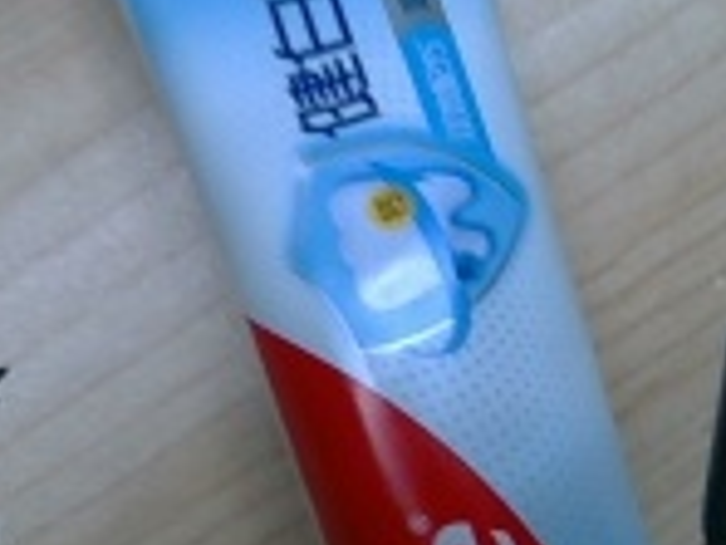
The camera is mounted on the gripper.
How far away does the surface at (198, 292) sit from the point where this was shot?
Answer: approximately 157 mm
The surface at (389, 262) vs the surface at (154, 321): is the first one nearer the camera? Yes or no?
Answer: yes
How far away from the viewer does the surface at (129, 355) sit?
Answer: approximately 156 mm
Less than 200 mm from the camera: is that where the surface at (345, 390) is? Yes or no?
Answer: yes
How distant is the surface at (129, 355) from the surface at (154, 321)?
Answer: approximately 6 mm
The surface at (252, 61) is less than 110 mm from camera, true? Yes or no?
Answer: no
What depth does the camera see the surface at (228, 414) at?
Answer: approximately 156 mm
